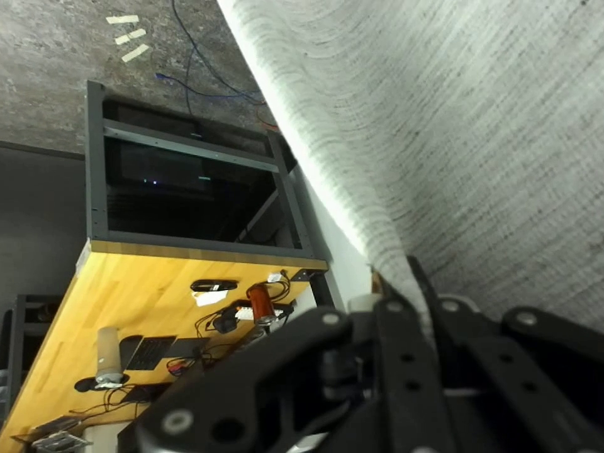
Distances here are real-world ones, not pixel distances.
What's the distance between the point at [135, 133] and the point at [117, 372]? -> 0.96 m
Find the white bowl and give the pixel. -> Can't see any white bowl
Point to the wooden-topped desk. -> [117, 290]
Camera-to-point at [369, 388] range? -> 0.12 m
